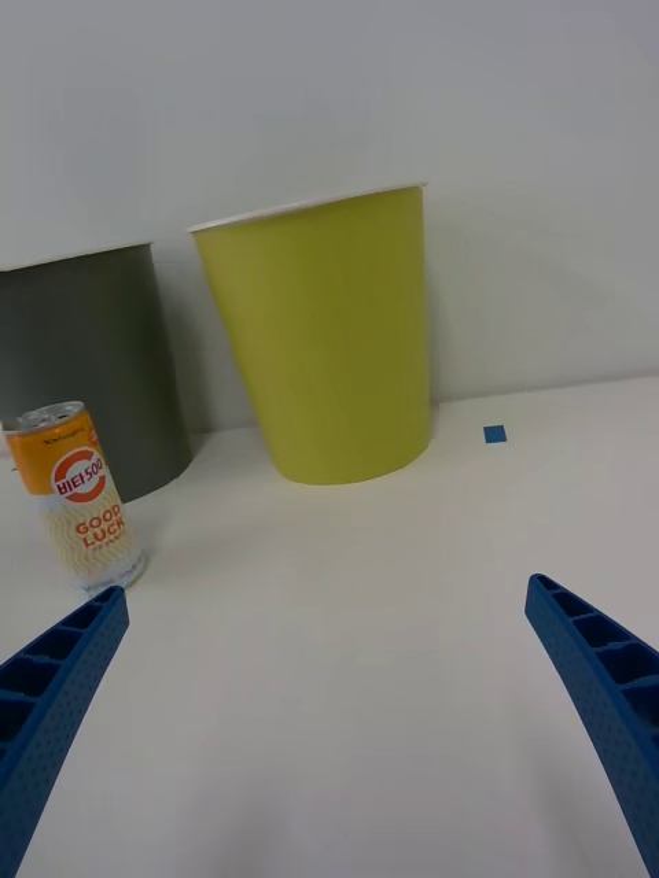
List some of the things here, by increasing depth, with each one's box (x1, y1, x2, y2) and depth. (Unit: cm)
orange beverage can: [4, 402, 146, 595], 34.1 cm
yellow-green bucket: [189, 184, 430, 484], 41.1 cm
dark gray bucket: [0, 244, 191, 501], 46.5 cm
small blue square: [483, 425, 507, 443], 51.4 cm

